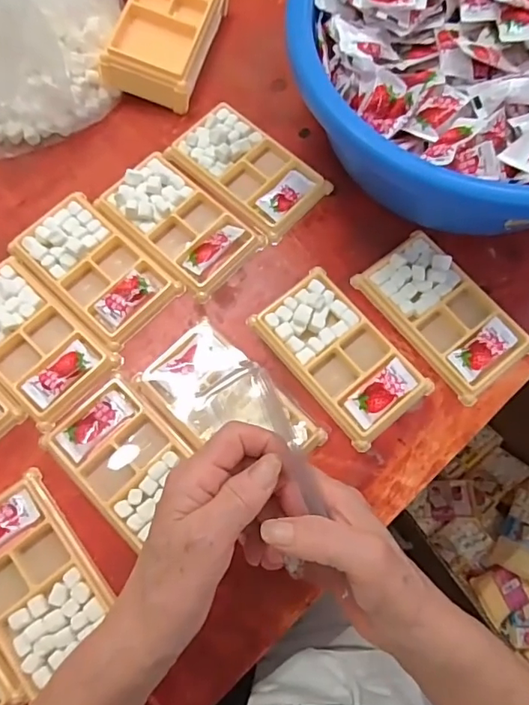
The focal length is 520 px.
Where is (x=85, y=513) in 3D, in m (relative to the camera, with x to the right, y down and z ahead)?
(-0.132, 0.119, 0.384)

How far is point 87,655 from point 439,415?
290 mm

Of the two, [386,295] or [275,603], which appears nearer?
[275,603]

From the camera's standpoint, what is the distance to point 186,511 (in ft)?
0.86

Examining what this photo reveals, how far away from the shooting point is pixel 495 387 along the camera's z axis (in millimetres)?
414

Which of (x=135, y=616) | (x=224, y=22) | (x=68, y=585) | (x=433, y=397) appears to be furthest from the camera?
(x=224, y=22)

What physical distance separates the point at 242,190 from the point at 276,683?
15.89 inches

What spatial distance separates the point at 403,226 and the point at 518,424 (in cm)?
58.6

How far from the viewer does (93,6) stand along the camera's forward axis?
1.622 ft

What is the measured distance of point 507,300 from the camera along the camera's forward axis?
44.0 centimetres

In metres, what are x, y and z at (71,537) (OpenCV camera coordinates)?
(-0.137, 0.132, 0.369)

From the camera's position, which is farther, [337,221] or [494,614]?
[494,614]

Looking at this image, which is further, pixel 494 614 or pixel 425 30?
pixel 494 614

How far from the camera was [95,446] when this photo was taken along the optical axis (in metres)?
0.39

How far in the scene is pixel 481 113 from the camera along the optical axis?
1.305ft

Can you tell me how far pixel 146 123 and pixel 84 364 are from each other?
24.5 cm

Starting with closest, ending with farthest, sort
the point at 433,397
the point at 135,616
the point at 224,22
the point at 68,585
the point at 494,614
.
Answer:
the point at 135,616 < the point at 68,585 < the point at 433,397 < the point at 224,22 < the point at 494,614

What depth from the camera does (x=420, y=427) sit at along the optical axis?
406 mm

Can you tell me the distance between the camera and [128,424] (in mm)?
396

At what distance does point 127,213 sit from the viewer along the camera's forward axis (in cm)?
44.5

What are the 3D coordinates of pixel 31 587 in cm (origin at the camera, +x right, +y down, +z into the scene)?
(-16.0, 16.1, 35.6)

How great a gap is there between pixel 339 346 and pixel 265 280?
3.48 inches

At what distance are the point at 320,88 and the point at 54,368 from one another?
0.29 m
